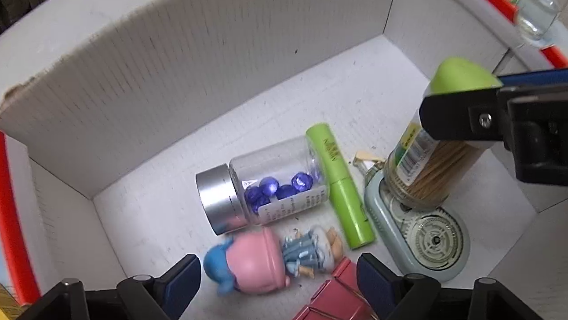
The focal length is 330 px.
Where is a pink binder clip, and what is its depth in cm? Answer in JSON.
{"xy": [337, 312], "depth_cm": 16.9}
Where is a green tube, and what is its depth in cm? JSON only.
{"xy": [344, 196], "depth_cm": 19.2}
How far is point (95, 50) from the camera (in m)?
0.129
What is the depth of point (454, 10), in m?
0.176
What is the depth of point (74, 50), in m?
0.123
